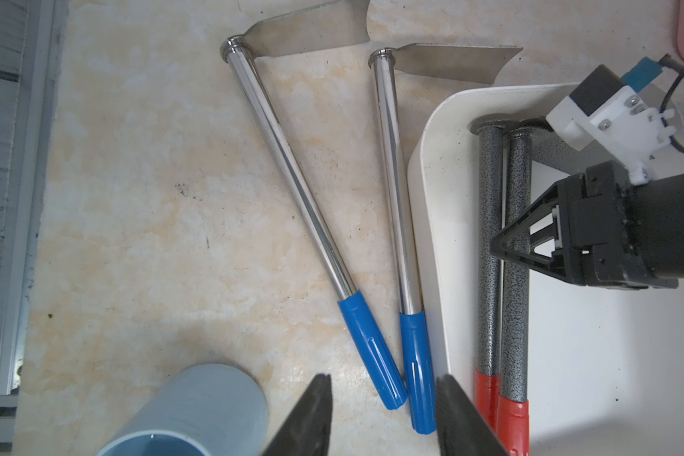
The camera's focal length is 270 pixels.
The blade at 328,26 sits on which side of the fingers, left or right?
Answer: Left
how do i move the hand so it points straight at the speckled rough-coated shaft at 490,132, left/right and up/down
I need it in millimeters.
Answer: Right 108 millimeters, up 48 millimeters
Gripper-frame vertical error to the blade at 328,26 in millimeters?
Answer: Up 129 millimeters
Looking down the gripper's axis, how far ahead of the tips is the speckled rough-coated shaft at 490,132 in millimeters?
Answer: 190 millimeters
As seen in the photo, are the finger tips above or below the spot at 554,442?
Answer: Above
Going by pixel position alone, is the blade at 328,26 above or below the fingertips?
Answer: Above
